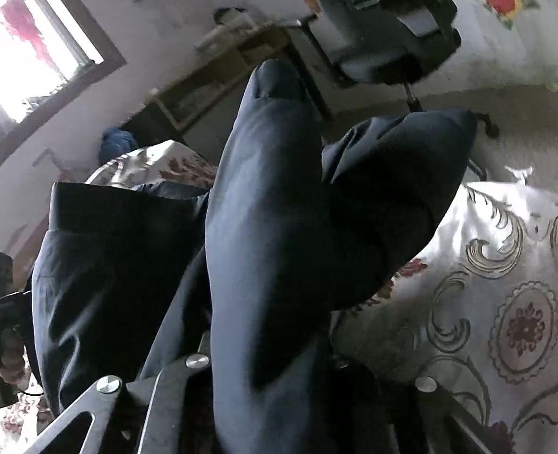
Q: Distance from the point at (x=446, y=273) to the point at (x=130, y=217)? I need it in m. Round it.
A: about 0.25 m
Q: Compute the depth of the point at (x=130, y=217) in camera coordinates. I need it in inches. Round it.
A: about 7 in
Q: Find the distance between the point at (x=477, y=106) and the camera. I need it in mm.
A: about 1118 mm
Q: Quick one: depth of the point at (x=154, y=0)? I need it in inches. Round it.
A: about 44 in
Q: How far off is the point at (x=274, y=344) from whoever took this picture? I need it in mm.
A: about 68 mm
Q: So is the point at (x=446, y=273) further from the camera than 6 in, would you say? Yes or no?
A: yes
